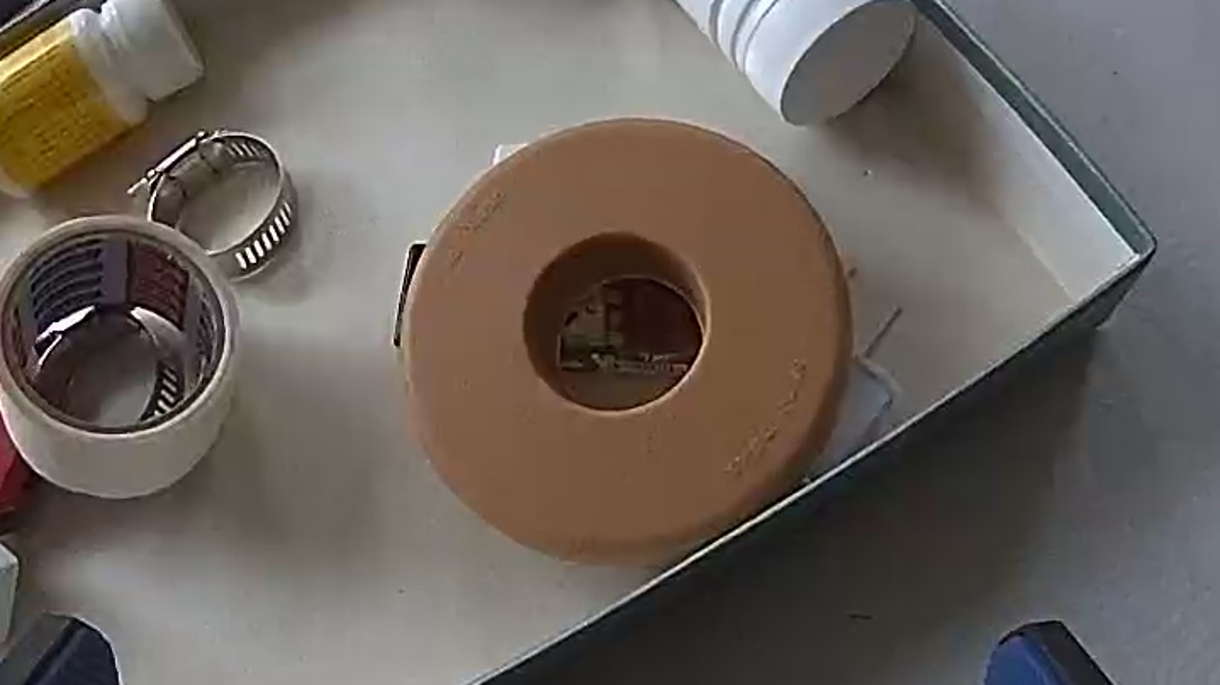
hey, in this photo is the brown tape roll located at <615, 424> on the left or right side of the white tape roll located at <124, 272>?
right
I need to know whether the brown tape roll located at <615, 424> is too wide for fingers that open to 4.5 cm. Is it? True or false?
True.
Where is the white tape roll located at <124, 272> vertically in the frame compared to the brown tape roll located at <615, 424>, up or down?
up
